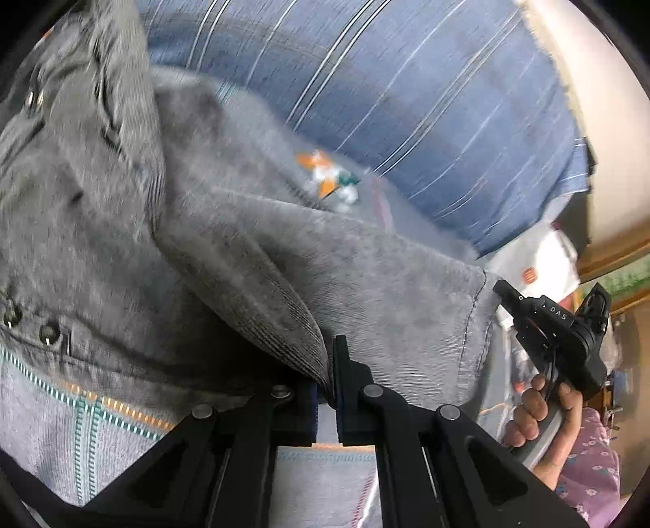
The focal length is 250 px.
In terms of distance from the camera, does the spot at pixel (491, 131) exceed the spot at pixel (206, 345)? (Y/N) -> Y.
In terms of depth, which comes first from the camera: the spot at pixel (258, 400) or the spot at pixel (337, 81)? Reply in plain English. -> the spot at pixel (258, 400)
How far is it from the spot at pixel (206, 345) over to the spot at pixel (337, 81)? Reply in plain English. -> Just about 328 mm.
